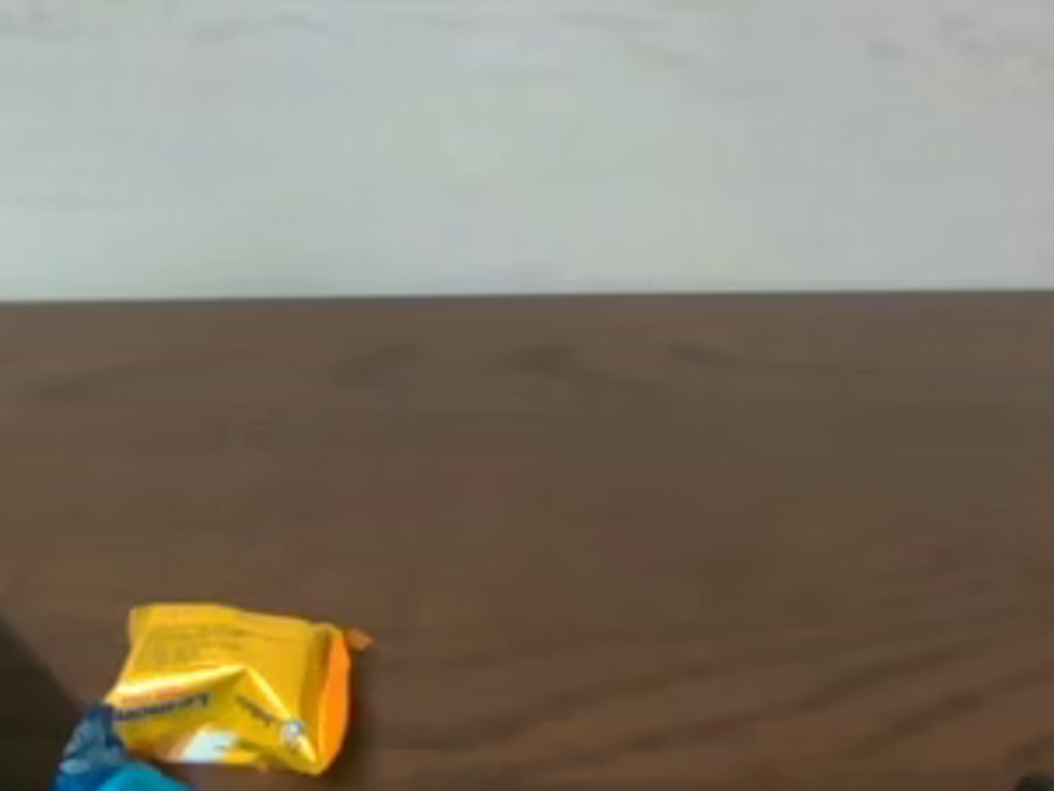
Does the yellow packet located at 225,698 fall inside the left half of the frame?
yes
Would cropping away the left half of this picture keep the yellow packet located at 225,698 in view?
no
